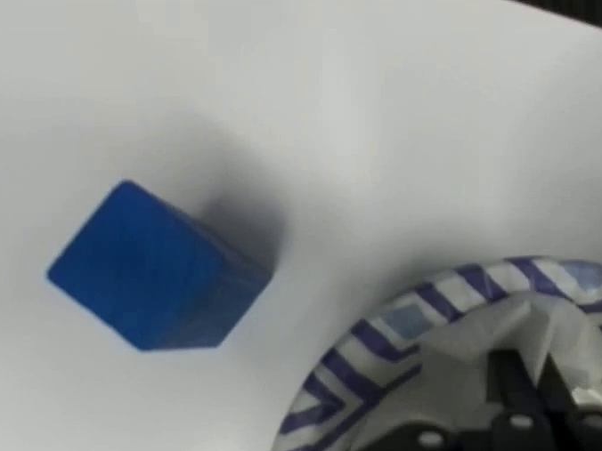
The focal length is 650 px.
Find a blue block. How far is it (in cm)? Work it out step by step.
Position in the image: (146, 269)
Edge pixels: (116, 330), (198, 224)
Size in pixels = √((198 − 116)² + (330 − 224)²) = 134 px
Real size ≈ 3.1 cm
Depth = focal length × real size / size in pixels = 650 × 3.1 / 134 = 15.0 cm
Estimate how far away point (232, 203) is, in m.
0.218
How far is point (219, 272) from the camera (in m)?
0.156
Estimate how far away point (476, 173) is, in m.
0.218
